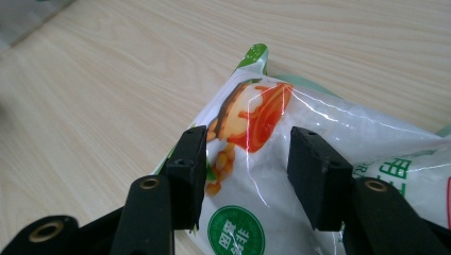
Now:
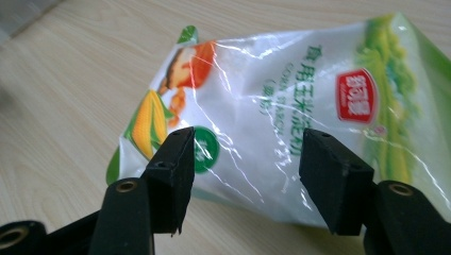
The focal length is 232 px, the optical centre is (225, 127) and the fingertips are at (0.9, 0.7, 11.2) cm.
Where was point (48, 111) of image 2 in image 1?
[39, 123]
